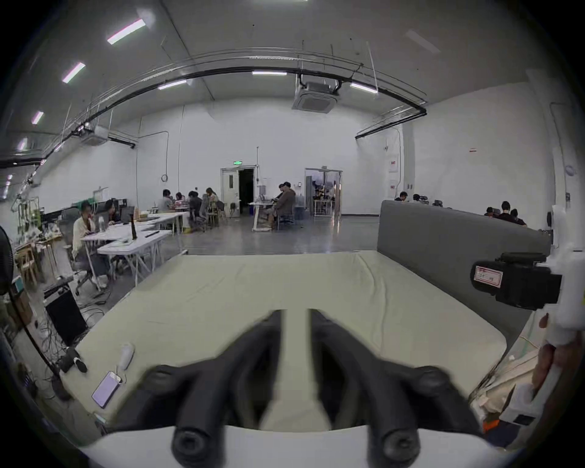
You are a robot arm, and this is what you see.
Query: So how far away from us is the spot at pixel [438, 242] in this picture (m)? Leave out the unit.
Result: 0.857
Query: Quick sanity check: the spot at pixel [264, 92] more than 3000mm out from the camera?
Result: yes
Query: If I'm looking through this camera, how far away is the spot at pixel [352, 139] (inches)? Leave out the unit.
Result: 271.7
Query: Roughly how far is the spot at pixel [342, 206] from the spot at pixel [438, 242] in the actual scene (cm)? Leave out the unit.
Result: 702.5
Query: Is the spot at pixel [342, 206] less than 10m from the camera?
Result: yes
